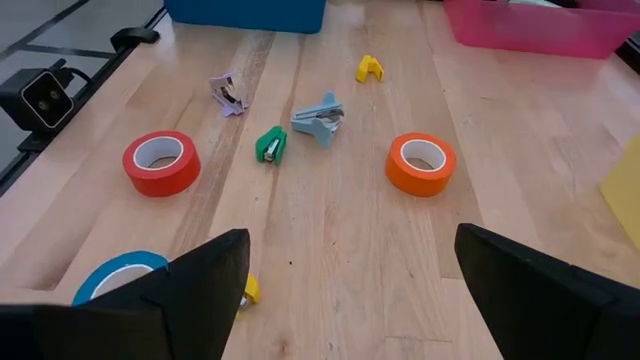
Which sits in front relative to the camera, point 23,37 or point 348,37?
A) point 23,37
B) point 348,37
B) point 348,37
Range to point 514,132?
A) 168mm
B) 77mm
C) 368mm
C) 368mm
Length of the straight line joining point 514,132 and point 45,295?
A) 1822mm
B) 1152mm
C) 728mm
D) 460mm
D) 460mm
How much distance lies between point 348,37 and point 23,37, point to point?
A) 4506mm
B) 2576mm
B) 2576mm
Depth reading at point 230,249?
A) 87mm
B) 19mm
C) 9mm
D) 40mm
A) 87mm
